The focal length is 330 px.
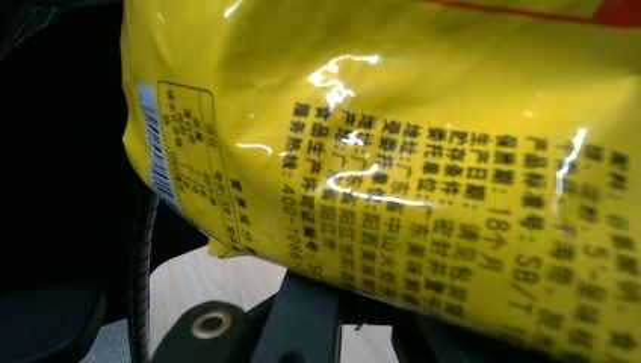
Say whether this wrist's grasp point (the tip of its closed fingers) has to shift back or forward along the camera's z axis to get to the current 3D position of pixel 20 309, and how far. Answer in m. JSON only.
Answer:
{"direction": "forward", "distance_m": 0.123}

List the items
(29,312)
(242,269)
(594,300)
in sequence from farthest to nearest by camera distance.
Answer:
1. (242,269)
2. (29,312)
3. (594,300)

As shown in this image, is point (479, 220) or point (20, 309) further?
point (20, 309)

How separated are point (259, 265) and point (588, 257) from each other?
305 mm

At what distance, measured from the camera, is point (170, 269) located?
34.3 cm

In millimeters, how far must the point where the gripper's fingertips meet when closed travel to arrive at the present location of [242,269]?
239

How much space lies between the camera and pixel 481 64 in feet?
0.161

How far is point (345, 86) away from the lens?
5.4cm

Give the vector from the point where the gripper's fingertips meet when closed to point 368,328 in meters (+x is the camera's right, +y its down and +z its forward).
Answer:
(0.025, 0.099, 0.121)

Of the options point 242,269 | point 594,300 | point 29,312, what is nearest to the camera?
point 594,300

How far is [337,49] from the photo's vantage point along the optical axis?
0.054 m

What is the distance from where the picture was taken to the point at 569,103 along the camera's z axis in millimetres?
46

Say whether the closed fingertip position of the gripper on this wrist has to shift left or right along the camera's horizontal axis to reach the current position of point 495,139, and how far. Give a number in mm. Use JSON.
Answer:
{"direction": "right", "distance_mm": 16}

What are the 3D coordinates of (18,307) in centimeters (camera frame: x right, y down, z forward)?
(-21.7, 9.1, 23.6)

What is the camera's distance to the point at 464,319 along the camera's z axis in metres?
0.050

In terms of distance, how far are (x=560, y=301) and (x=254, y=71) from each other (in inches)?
2.26

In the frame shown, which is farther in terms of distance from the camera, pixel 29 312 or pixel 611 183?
pixel 29 312

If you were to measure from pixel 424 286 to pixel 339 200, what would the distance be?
0.061 ft

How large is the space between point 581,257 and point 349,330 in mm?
216

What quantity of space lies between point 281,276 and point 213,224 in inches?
9.81

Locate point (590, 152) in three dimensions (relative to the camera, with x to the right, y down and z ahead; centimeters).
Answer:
(3.6, -0.4, 4.4)

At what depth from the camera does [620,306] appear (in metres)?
0.041

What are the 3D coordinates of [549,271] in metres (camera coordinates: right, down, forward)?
(0.031, 0.012, 0.043)

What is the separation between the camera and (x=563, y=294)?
43 millimetres

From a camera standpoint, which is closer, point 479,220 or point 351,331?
point 479,220

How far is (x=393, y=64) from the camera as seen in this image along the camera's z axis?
52 mm

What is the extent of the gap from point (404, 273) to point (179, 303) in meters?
0.296
